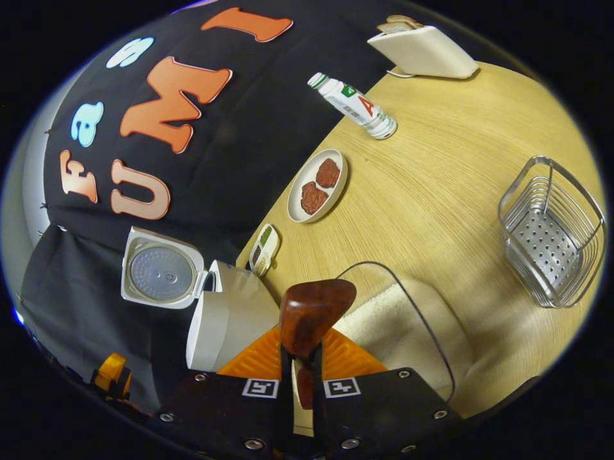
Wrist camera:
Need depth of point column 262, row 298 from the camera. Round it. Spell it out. thirty-five centimetres
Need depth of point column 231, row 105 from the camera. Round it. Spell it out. forty-eight centimetres
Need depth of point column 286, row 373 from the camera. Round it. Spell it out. eight centimetres
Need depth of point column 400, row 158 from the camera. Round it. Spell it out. thirty centimetres
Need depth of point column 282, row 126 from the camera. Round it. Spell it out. fifty-seven centimetres
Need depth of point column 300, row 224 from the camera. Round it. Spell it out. fifty centimetres
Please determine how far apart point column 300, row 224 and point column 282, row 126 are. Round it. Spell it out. thirty-seven centimetres
